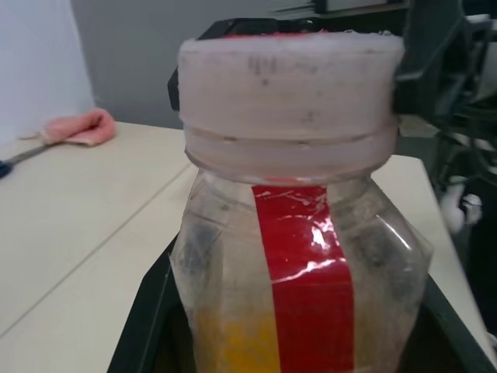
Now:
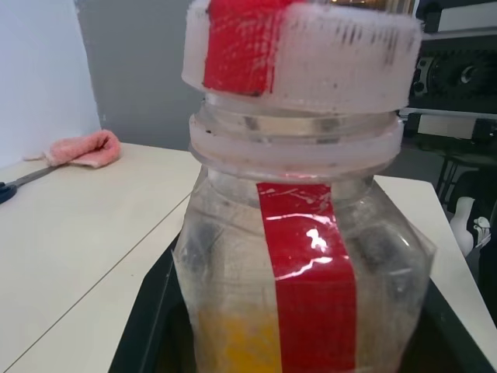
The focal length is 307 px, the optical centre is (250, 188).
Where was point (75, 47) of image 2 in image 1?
[66, 23]
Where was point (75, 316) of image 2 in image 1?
[73, 283]
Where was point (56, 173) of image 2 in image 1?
[51, 151]
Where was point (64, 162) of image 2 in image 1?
[58, 140]
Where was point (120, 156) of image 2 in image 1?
[115, 135]
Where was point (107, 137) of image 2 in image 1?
[101, 116]
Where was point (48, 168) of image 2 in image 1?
[43, 146]
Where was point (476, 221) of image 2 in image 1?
[466, 198]
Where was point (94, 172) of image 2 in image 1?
[89, 150]
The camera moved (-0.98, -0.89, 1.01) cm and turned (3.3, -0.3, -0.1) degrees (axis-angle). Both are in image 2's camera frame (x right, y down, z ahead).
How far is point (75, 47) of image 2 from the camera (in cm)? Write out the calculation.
Same point in image 1: (66, 23)
Lens distortion: small
With the camera's turn undone = (66, 23) rotated by (-3.3, 0.3, 0.1) degrees = (74, 45)
Parallax in y = 45 - 47 = -2 px, too small to triangulate
Depth by eye ≈ 66.5 cm
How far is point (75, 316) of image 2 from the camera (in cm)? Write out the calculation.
Same point in image 1: (73, 283)
Lens distortion: small
With the camera's turn undone = (73, 283) rotated by (-3.3, 0.3, 0.1) degrees = (71, 302)
Parallax in y = 302 - 316 = -14 px
Pixels from centre = 302 - 188 = 114 px
Depth = (focal length · move down - pixels from centre · move ahead) / parallax = (307 · (-0.89) - 114 · 1.01) / (-14) = (-273.23 - 115.14) / (-14) = -388.37 / (-14) = 27.7 cm
